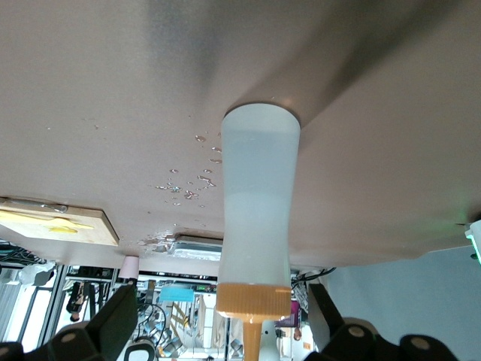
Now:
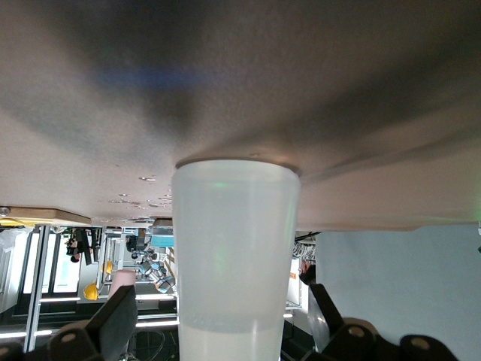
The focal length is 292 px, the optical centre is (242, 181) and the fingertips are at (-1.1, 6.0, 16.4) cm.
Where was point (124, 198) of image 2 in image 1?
[170, 177]
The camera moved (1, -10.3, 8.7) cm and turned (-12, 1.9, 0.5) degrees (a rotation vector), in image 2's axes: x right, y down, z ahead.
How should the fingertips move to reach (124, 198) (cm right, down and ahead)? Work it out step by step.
Same point in image 1: (170, 177)
Lens distortion: small
Without the rotation = (170, 177) rotated by (12, -1.9, -0.5) degrees = (157, 115)
Disparity in y = 115 - 198 = -83 px
Pixels from centre = 115 - 181 = -66 px
Depth = (focal length · move down - pixels from centre · move ahead) / disparity = (292 · (-10.3) - (-66) · 8.7) / (-83) = (-3007.6 - (-574.2)) / (-83) = -2433.4 / (-83) = 29.3 cm
Right of the camera = (x - centre x) · depth / focal length = (124 - 242) · 29.3 / 292 = -11.8 cm
Down from the camera = (y - centre y) · depth / focal length = (198 - 181) · 29.3 / 292 = 1.7 cm
Offset = (right, down, depth) - fingertips = (-11.8, 1.7, 29.3) - (-1.1, 6.0, 16.4) = (-10.7, -4.3, 12.9) cm
Between the fingers? no
